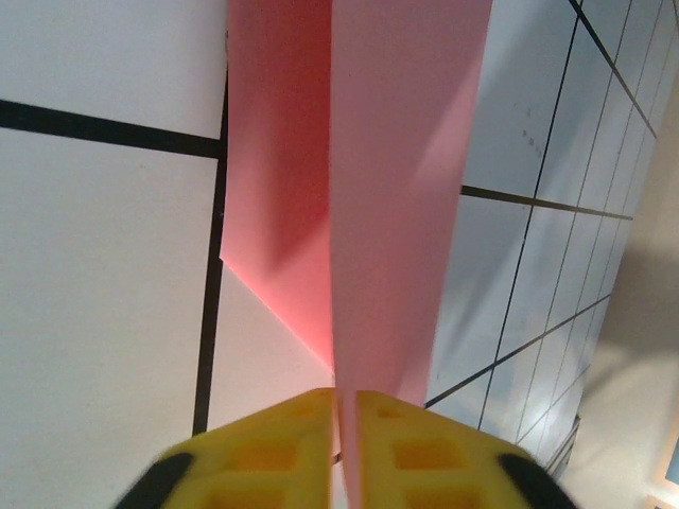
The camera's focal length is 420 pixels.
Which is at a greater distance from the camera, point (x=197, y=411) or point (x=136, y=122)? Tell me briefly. Point (x=197, y=411), I'd say.
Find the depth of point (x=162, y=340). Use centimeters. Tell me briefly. Somewhere near 8.8 centimetres.
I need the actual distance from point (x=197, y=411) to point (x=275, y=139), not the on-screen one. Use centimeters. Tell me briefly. Just about 6.6 centimetres.
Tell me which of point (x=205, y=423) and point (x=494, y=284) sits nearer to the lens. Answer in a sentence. Point (x=205, y=423) is nearer the lens.
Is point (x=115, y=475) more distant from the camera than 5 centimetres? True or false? true
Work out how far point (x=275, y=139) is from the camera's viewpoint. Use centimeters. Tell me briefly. Close to 9.2 centimetres.
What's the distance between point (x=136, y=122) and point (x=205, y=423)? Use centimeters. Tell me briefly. Somewhere around 7.0 centimetres.
